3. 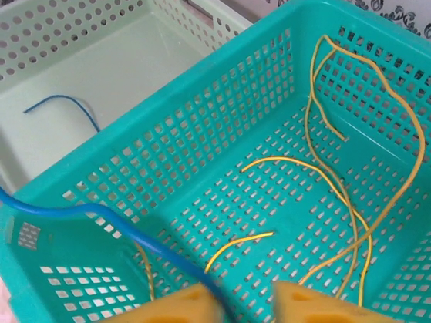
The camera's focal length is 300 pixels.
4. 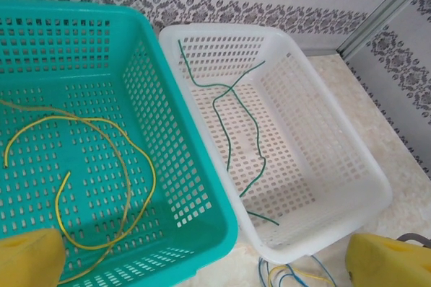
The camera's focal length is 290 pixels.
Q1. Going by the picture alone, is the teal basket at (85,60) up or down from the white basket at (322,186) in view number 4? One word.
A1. Up.

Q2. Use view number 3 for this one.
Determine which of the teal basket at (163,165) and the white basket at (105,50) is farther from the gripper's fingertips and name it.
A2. The white basket.

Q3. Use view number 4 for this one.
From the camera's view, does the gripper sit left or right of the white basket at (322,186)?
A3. Left.

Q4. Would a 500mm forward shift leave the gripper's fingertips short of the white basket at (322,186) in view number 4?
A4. No.

